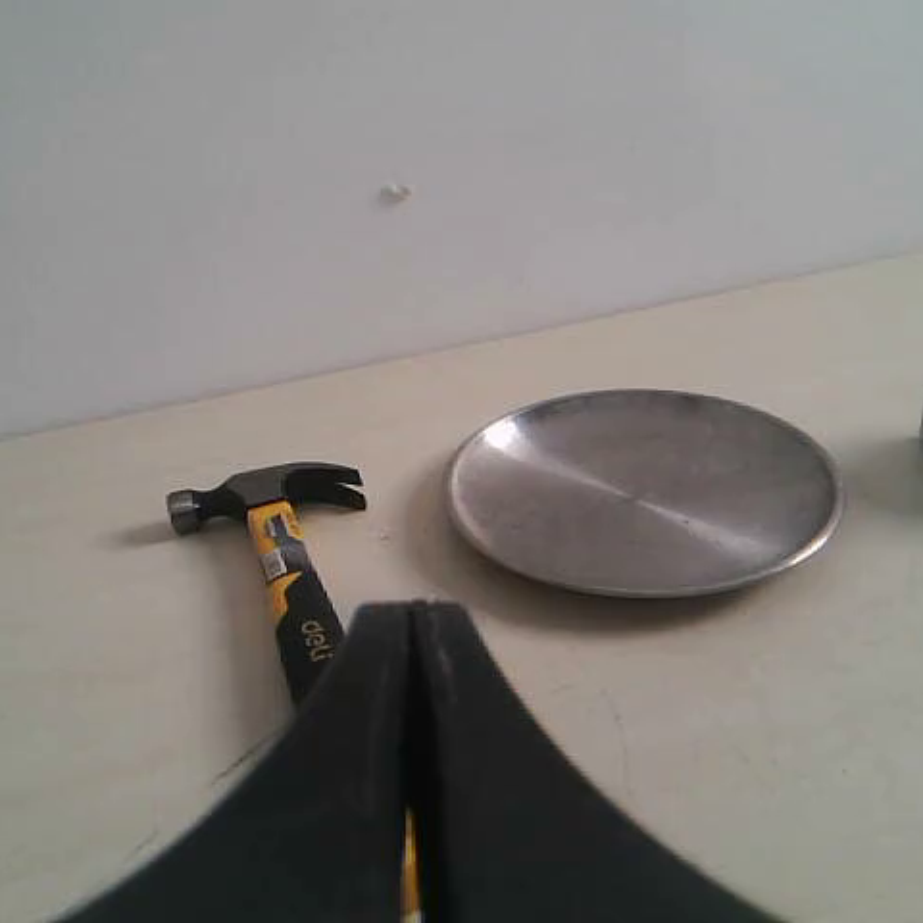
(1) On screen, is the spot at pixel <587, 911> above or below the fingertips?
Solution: Below
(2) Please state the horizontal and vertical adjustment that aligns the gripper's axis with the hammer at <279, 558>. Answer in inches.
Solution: Left by 2.5in, down by 6.0in
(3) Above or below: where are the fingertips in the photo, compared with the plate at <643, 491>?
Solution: Below
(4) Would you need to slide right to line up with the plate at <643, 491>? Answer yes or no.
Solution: Yes
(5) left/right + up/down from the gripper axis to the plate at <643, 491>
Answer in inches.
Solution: Right by 4.9in, down by 5.7in
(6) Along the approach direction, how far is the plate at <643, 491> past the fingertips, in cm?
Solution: 36.4cm
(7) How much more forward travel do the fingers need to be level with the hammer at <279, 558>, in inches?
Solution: 12.0in
